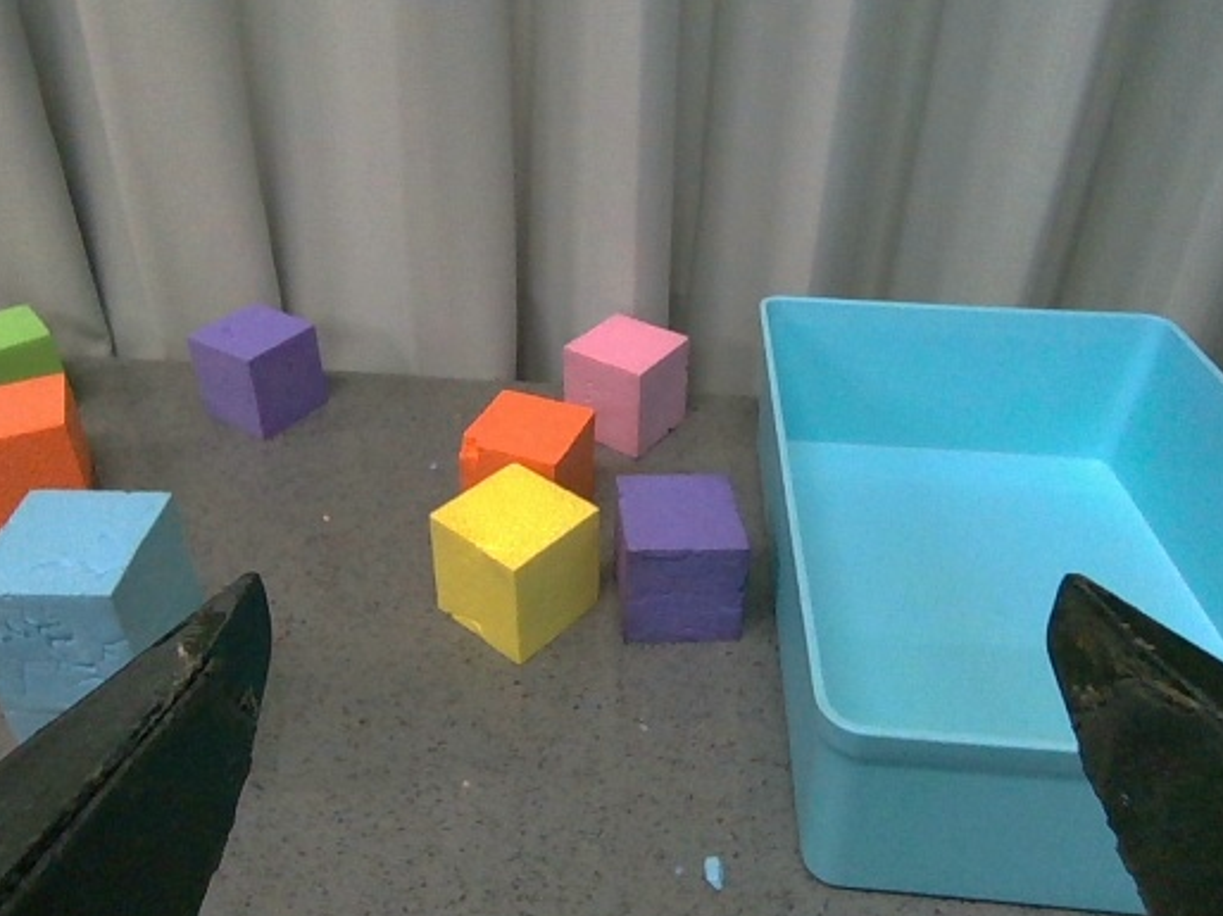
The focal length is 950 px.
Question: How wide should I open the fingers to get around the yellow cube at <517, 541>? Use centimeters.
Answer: Just about 8.7 cm.

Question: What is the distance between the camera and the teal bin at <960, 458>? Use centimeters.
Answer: Estimated at 60.7 cm.

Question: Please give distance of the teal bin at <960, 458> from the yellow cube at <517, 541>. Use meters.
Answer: Around 0.323 m.

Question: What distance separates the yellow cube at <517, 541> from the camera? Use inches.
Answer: About 17.3 in.

